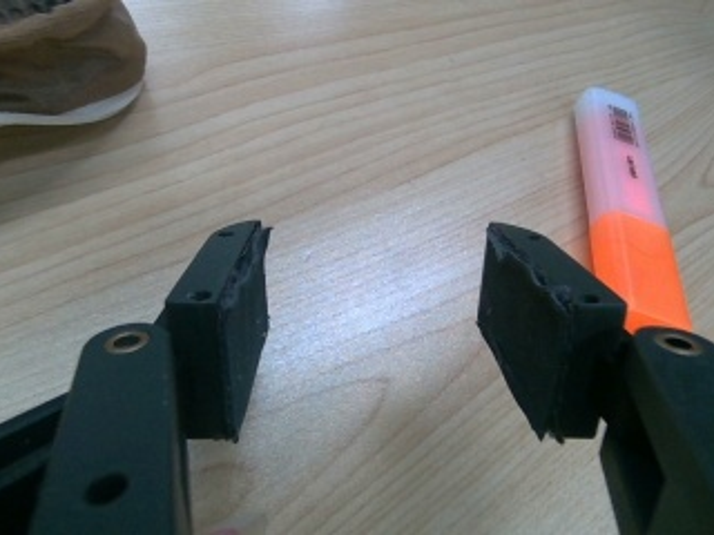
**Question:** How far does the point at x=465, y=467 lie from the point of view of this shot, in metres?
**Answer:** About 0.118 m.

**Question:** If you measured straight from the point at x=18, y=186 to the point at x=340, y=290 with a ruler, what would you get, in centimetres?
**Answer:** Roughly 9.2 cm.

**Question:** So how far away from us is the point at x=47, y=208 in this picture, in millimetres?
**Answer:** That's 127 mm.

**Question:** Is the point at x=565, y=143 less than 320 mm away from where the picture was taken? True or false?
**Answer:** true

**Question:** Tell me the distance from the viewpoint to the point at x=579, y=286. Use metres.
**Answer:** Close to 0.081 m.

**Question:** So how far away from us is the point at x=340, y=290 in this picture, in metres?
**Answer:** 0.136 m or so.

